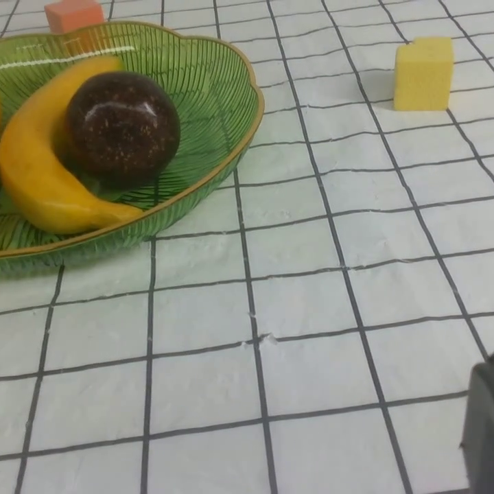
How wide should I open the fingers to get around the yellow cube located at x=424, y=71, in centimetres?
The span of the yellow cube located at x=424, y=71 from edge to edge is 3.5 cm.
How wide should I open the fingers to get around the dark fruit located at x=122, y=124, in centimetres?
The span of the dark fruit located at x=122, y=124 from edge to edge is 6.1 cm.
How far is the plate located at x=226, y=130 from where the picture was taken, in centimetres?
The distance from the camera to the plate located at x=226, y=130 is 39.2 cm.
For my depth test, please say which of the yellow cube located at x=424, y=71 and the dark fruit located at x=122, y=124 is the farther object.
Of the two, the yellow cube located at x=424, y=71 and the dark fruit located at x=122, y=124, the farther is the yellow cube.
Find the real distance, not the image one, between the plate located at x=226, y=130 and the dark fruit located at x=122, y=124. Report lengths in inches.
Measured point to point, the plate located at x=226, y=130 and the dark fruit located at x=122, y=124 are 3.1 in apart.
